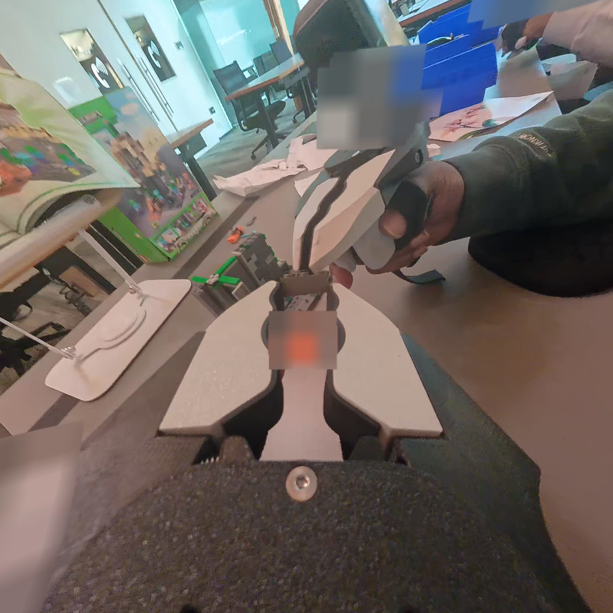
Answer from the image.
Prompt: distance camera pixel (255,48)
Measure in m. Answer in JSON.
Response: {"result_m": 4.811}

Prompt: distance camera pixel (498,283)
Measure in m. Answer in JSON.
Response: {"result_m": 0.254}

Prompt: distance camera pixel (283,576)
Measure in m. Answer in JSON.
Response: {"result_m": 0.039}

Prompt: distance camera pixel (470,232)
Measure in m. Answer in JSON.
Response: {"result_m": 0.242}

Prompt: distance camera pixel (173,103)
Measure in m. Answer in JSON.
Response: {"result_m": 4.584}

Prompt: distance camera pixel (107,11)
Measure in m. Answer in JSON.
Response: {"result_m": 3.654}

